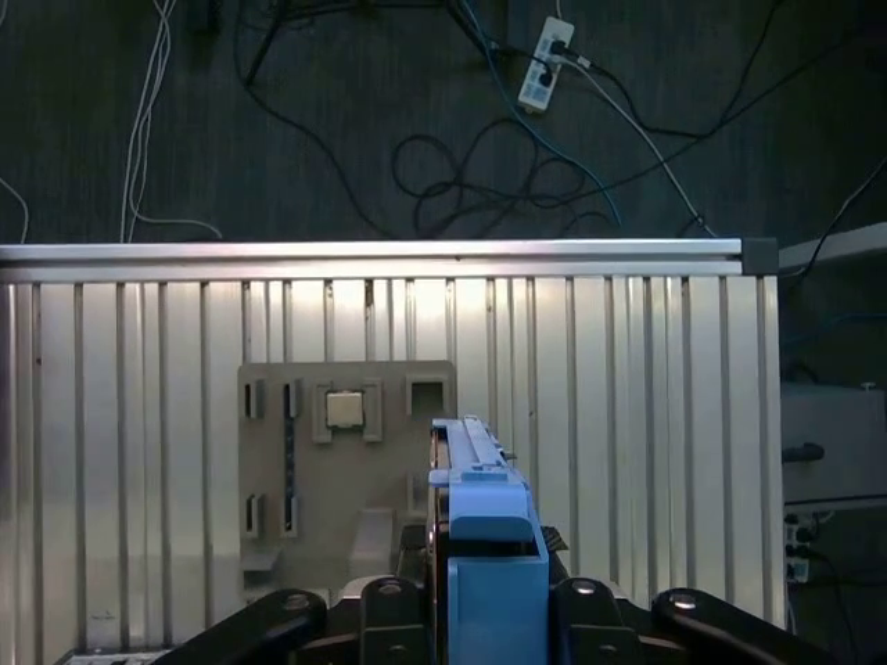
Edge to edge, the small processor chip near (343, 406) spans 3.4cm.
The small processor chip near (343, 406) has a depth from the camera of 51.6cm.
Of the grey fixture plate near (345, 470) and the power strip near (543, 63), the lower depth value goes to the grey fixture plate.
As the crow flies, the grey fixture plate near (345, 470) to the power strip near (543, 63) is 123.6cm.
